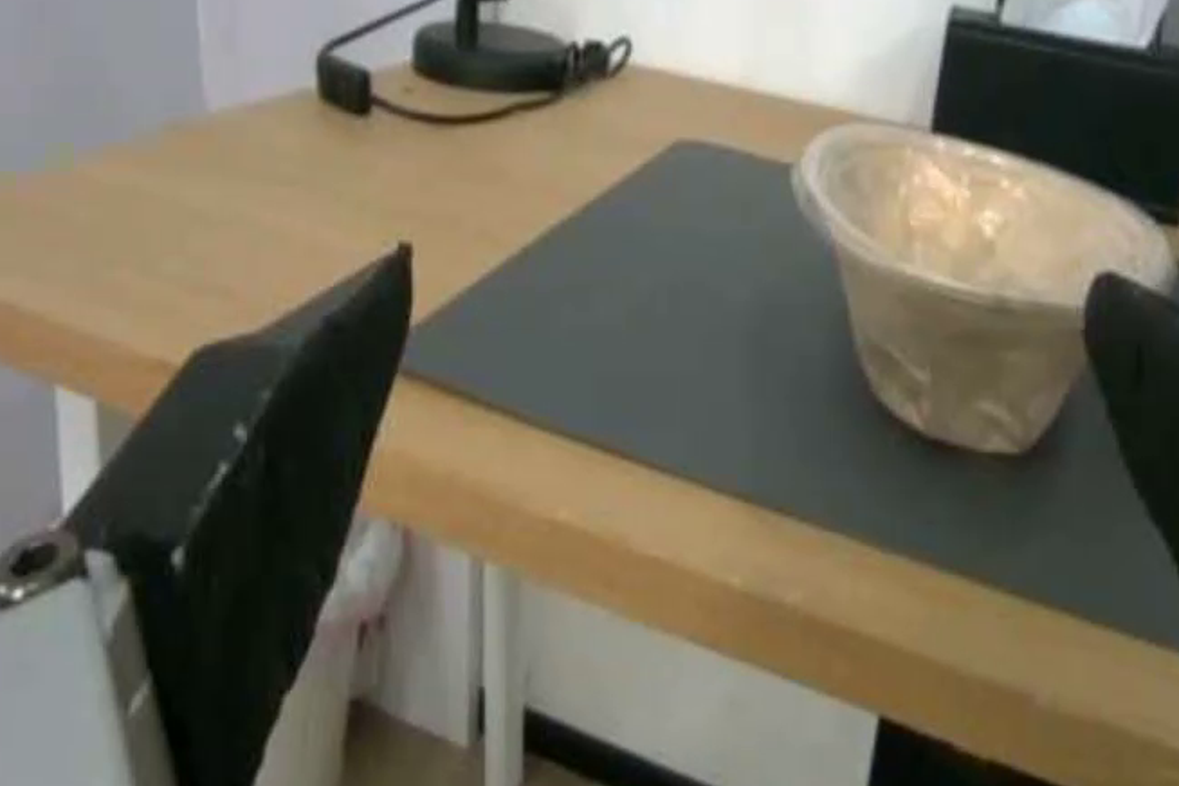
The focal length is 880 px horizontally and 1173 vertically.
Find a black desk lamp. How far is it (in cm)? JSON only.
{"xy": [466, 51], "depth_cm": 76.7}
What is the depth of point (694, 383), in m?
0.375
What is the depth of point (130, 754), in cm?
6.5
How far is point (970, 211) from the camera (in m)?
0.441
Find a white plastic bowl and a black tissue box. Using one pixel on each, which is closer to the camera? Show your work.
White plastic bowl: at (970, 249), depth: about 43.0 cm
Black tissue box: at (1109, 114), depth: about 67.0 cm
Depths: 43.0 < 67.0
Closer to the camera: white plastic bowl
